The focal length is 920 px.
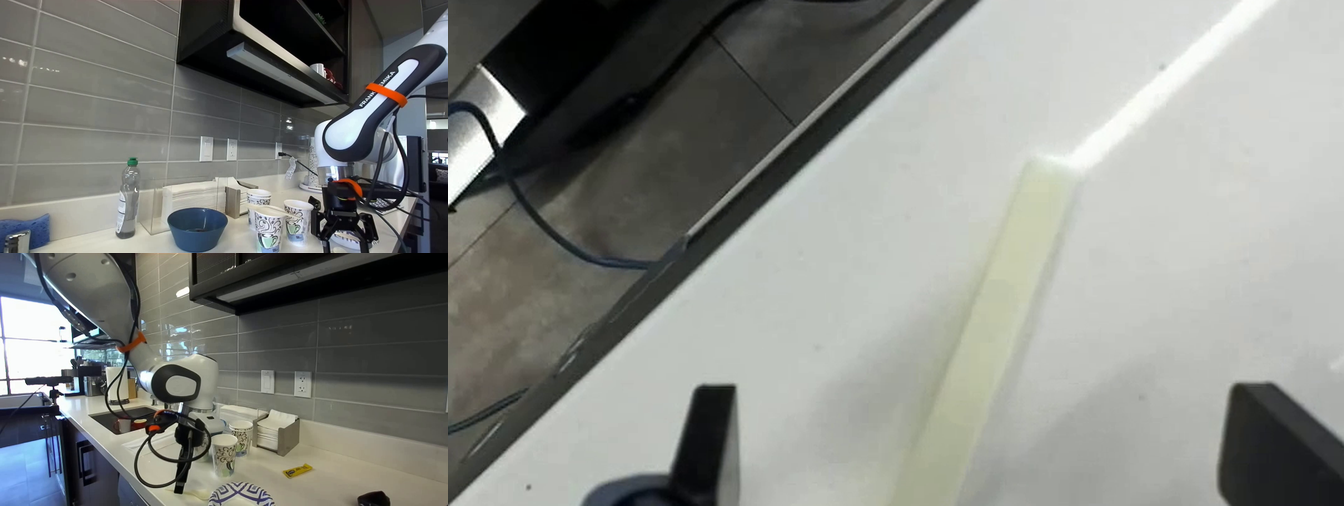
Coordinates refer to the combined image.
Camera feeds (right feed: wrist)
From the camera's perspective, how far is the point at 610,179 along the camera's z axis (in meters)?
1.048

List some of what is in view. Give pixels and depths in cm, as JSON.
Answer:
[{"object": "pale yellow plastic spoon", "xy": [978, 374], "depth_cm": 19.3}]

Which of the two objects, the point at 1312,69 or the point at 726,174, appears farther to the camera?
the point at 726,174

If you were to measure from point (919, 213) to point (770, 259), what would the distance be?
0.105 feet

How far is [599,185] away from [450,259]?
19.7cm

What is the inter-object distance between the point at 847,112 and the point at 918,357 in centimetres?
5.7

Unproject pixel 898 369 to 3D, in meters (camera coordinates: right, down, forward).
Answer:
(0.000, 0.024, 0.192)

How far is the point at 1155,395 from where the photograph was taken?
19.6cm

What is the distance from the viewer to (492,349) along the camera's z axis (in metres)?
1.047

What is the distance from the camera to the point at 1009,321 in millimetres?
193

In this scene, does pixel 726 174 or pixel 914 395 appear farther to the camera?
pixel 726 174

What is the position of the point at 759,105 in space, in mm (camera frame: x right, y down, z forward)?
(-159, -170, 1055)

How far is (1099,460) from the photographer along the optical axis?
0.196 metres

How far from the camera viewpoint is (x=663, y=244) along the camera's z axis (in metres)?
1.058

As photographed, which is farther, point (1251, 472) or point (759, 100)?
point (759, 100)

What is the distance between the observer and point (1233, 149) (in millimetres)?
194

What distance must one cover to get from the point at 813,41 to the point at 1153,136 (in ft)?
2.949

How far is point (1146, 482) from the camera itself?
19.7cm
